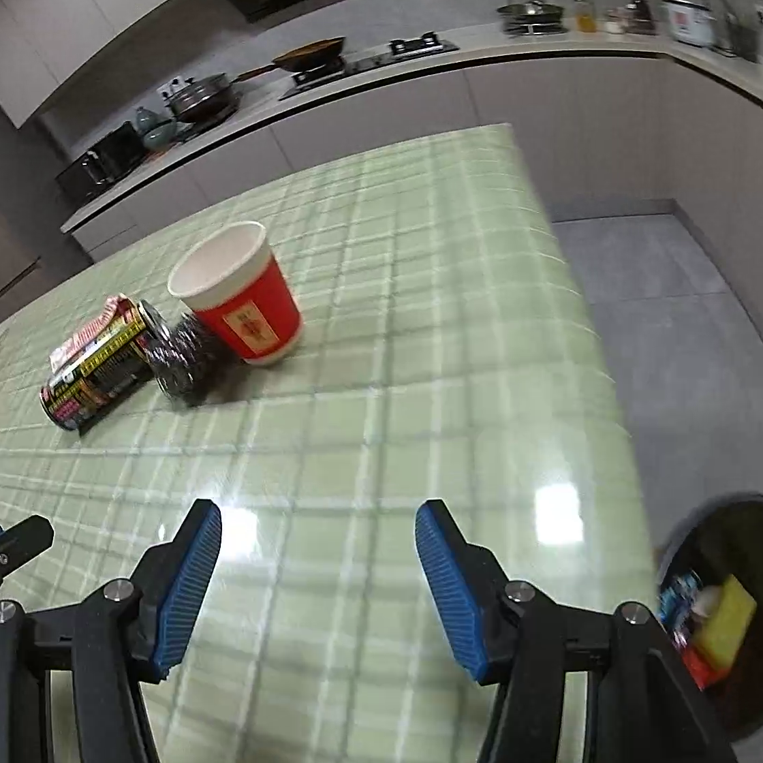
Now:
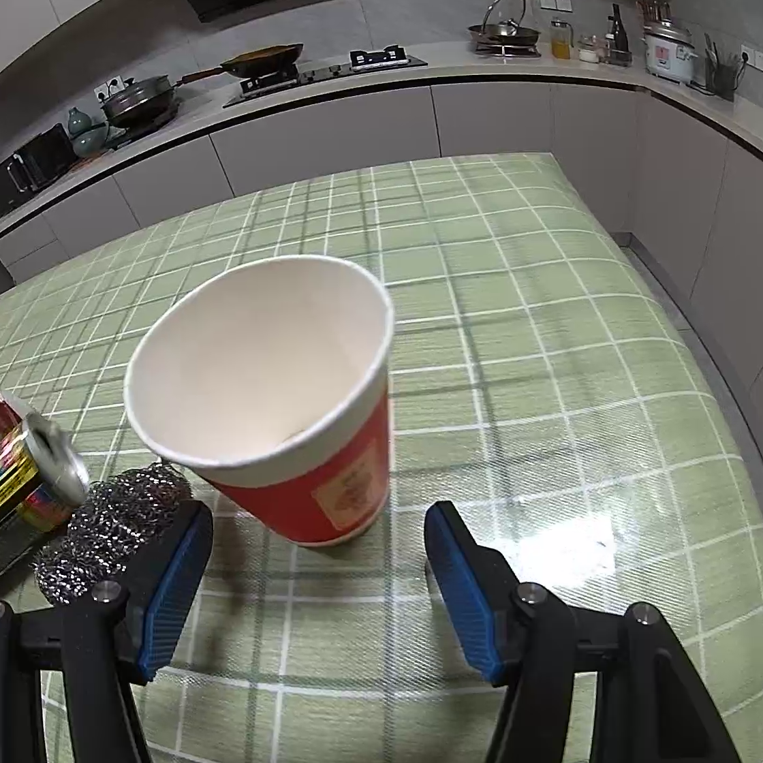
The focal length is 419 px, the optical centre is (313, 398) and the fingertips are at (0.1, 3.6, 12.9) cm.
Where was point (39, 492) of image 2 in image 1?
[145, 335]
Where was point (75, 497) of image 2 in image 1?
[164, 338]
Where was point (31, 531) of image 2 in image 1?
[136, 361]
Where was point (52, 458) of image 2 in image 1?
[153, 322]
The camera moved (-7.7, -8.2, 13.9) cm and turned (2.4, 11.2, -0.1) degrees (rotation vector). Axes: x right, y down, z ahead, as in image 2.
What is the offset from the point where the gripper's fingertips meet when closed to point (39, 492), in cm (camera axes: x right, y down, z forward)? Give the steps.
Match in image 1: (145, 335)
Lens distortion: too large to triangulate
Estimated depth ≈ 15.7 cm
Right of the camera ≈ -12.5 cm
Down from the camera ≈ 4.3 cm
From the fingertips = (right, down, depth) − fingertips = (-12.5, 4.3, 15.7) − (0.1, 3.6, 12.9) = (-12.6, 0.7, 2.8) cm
If I closed now, would that point be between the fingertips? no
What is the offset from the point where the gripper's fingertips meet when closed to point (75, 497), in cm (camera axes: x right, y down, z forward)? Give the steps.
Match in image 1: (164, 338)
Lens distortion: too large to triangulate
Estimated depth ≈ 17.6 cm
Right of the camera ≈ -11.6 cm
Down from the camera ≈ 4.8 cm
From the fingertips = (right, down, depth) − fingertips = (-11.6, 4.8, 17.6) − (0.1, 3.6, 12.9) = (-11.7, 1.2, 4.7) cm
If I closed now, would that point be between the fingertips? no
